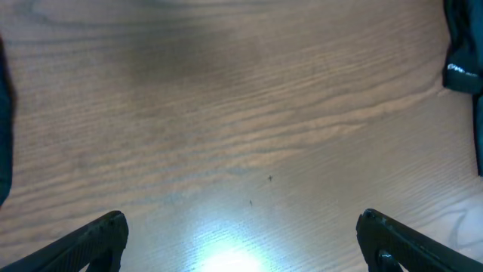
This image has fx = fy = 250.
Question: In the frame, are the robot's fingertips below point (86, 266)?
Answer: no

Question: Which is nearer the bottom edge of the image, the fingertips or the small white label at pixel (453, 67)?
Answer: the fingertips

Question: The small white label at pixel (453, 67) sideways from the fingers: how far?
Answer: 12.6 in to the right

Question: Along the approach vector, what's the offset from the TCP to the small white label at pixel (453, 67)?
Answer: 12.2 in

